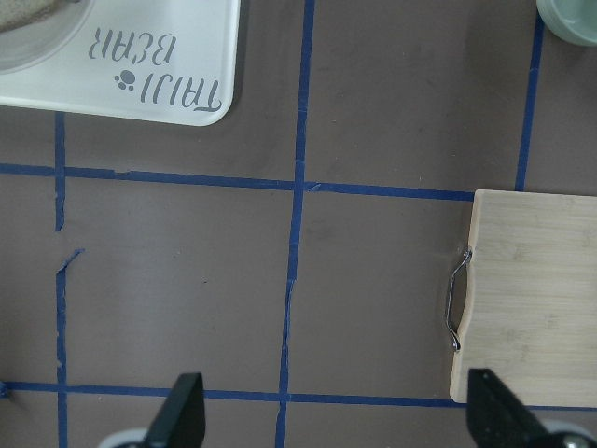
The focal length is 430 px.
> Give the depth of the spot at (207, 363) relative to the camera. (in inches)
18.9 in
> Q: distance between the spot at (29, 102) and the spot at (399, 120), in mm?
373 mm
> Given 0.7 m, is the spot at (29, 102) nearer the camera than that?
yep
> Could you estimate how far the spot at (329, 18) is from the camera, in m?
0.434 m
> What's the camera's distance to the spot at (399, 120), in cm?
45.1 cm
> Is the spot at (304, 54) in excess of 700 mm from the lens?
nope
